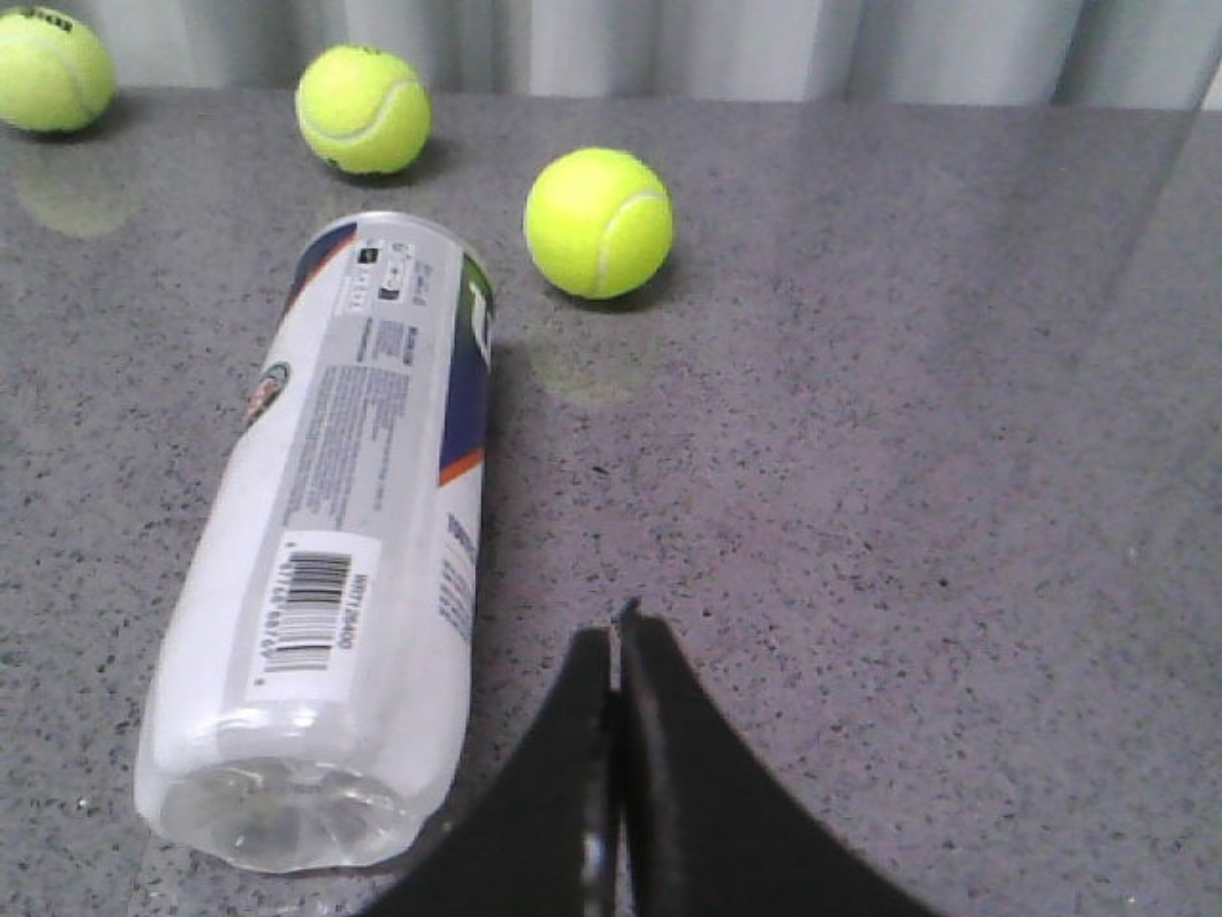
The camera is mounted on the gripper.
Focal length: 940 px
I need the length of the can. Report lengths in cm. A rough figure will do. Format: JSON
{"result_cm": 21}

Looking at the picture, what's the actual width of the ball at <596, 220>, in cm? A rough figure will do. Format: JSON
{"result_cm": 7}

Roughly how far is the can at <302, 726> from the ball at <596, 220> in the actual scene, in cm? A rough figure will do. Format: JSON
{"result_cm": 26}

